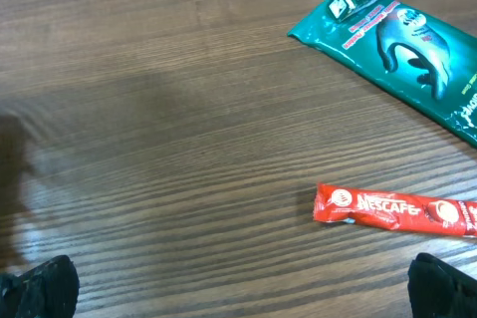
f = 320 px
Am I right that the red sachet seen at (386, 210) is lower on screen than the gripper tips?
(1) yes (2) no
2
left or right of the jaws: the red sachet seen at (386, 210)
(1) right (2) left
1
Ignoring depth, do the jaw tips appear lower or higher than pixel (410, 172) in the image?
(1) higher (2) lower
2
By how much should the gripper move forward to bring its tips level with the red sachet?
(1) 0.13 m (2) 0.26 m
1
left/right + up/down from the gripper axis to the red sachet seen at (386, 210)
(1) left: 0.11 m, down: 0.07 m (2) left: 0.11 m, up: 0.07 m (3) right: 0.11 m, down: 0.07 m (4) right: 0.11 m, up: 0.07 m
3
